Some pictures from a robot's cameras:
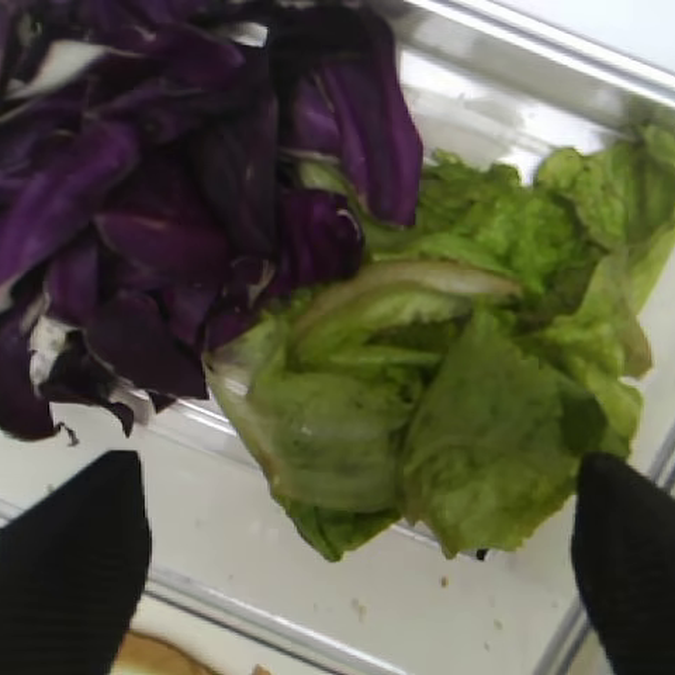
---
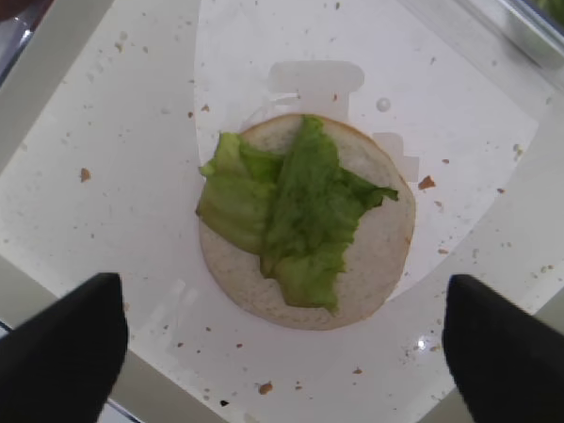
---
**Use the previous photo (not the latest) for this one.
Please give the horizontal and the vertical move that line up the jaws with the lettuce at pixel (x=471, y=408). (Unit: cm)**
Right by 2.3cm / up by 0.4cm.

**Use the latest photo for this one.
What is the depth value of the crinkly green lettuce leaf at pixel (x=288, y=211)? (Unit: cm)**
18.5cm.

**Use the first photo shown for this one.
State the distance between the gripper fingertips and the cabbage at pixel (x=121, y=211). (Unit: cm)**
7.9cm.

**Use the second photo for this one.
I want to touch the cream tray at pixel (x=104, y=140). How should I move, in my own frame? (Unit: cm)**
Left by 8.2cm / up by 1.5cm / forward by 10.4cm.

